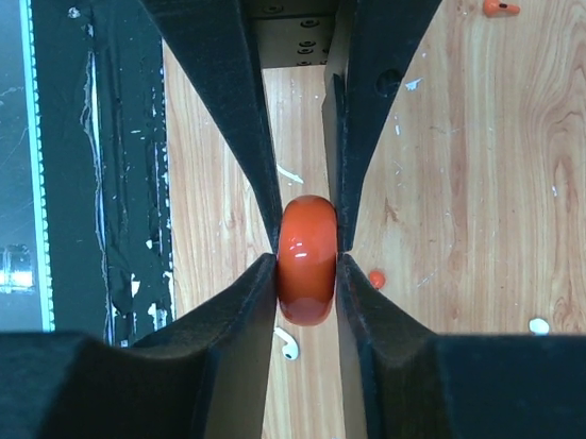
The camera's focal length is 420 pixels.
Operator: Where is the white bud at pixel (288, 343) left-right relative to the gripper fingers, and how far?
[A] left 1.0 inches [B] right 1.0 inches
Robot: [A]
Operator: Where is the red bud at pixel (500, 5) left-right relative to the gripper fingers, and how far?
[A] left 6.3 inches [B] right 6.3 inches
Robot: [B]
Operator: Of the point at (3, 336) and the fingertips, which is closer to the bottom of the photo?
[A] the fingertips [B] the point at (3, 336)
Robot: [B]
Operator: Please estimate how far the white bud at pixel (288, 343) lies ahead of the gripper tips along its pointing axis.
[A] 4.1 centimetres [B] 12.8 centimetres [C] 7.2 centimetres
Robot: [C]
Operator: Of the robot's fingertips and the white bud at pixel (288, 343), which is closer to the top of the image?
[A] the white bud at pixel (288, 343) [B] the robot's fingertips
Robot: [B]
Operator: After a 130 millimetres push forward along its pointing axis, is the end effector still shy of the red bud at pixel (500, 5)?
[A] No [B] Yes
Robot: [B]
